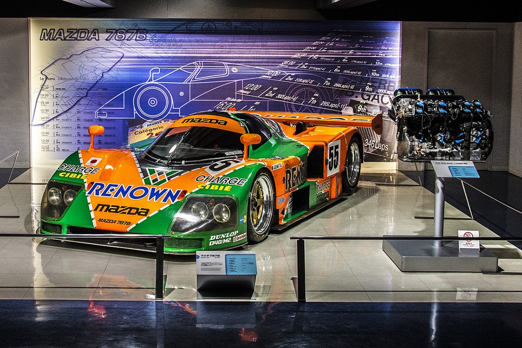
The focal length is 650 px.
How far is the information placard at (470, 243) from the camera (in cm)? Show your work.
Edge pixels: (469, 230), (469, 252)
Actual span ≈ 20.0 cm
Span in pixels = 252 − 230 = 22 px
Distance = focal length × actual span / span in pixels = 650 × 20.0 / 22 = 590.9 cm
